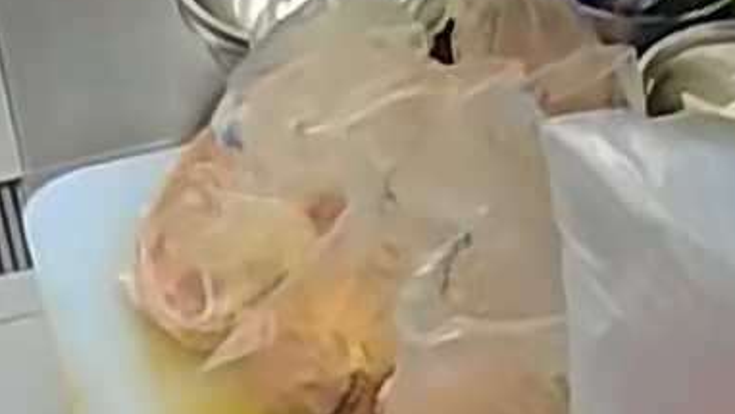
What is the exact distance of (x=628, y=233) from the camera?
0.43 m

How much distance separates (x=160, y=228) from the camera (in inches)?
30.33

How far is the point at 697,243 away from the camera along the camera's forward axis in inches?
16.46

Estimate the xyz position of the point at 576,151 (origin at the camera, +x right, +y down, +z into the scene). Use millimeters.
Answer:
(62, -17, 416)

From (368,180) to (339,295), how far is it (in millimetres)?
71

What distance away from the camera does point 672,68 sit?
84.3 centimetres

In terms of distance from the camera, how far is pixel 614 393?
0.46 meters

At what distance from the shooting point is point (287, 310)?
73.1 cm

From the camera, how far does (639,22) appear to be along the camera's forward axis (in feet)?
2.84

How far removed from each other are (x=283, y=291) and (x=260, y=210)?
44 millimetres

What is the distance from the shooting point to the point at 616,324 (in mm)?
444

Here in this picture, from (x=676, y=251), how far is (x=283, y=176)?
14.43 inches

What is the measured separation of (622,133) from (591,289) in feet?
0.18

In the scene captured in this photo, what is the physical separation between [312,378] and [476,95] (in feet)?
0.57

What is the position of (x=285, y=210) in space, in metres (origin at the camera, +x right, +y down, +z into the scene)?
(-0.042, 0.002, 0.746)

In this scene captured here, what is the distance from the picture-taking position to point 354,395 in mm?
712

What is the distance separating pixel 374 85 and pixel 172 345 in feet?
0.59

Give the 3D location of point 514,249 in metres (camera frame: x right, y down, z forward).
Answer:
(0.072, 0.020, 0.683)
